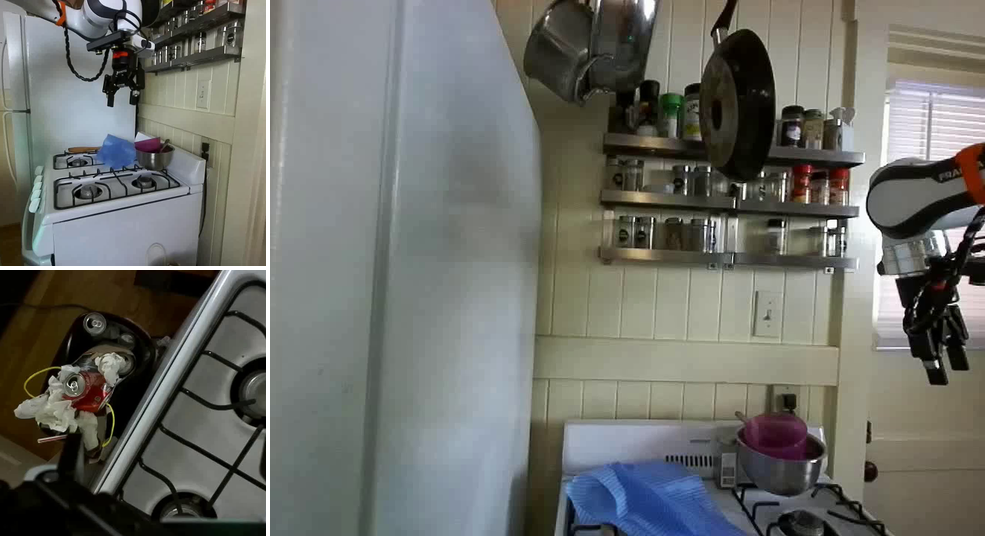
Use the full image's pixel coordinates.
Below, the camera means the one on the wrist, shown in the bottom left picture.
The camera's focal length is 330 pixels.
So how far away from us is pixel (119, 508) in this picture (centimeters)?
The camera is 9.1 cm from pixel (119, 508).
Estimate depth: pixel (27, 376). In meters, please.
Around 1.435 m.
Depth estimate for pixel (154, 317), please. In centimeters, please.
The camera is 137.1 cm from pixel (154, 317).
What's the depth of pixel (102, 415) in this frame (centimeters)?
That's 77.2 cm.
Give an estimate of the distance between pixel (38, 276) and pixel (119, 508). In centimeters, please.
Straight line: 146.1 cm.
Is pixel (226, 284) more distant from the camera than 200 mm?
yes
